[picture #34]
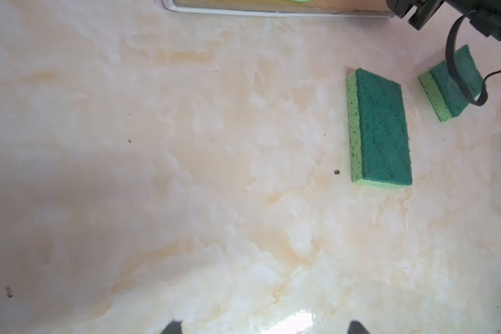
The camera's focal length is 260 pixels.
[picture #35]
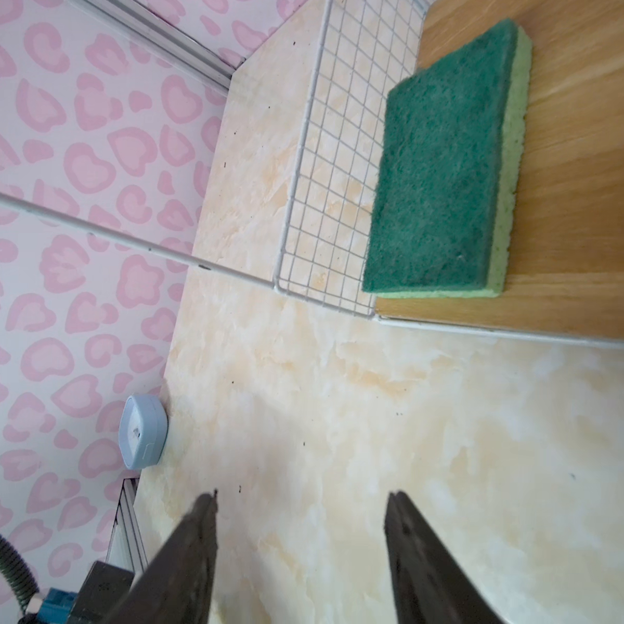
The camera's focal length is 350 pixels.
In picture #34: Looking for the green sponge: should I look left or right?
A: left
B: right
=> B: right
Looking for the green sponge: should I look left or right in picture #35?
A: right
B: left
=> A: right
